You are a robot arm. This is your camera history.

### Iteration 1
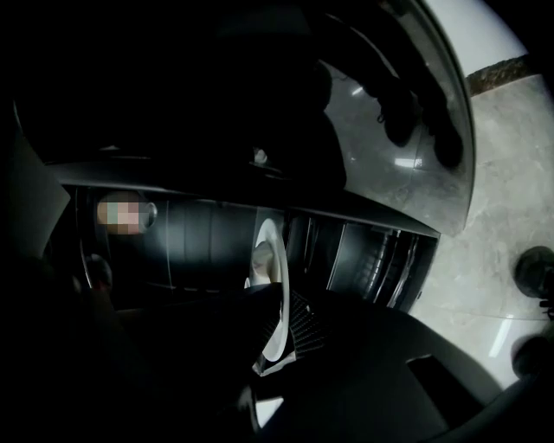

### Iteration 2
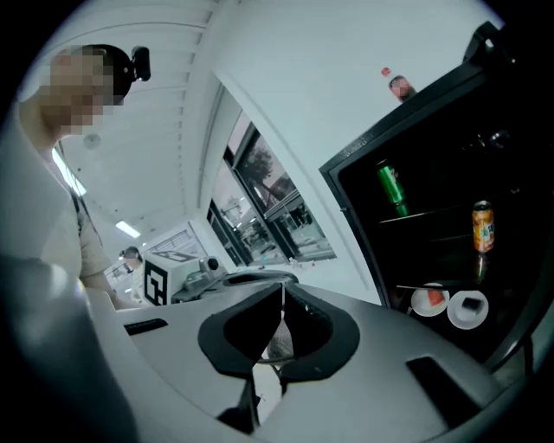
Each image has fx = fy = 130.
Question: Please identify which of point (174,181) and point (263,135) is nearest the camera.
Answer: Point (263,135)

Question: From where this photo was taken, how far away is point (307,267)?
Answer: 1.255 m

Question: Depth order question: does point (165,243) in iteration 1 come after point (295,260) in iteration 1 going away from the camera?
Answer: No

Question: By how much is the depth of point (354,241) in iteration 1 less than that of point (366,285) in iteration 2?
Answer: 0.383 m

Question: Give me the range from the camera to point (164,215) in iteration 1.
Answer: 0.257 m

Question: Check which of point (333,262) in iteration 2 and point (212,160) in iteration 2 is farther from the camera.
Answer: Point (212,160) in iteration 2

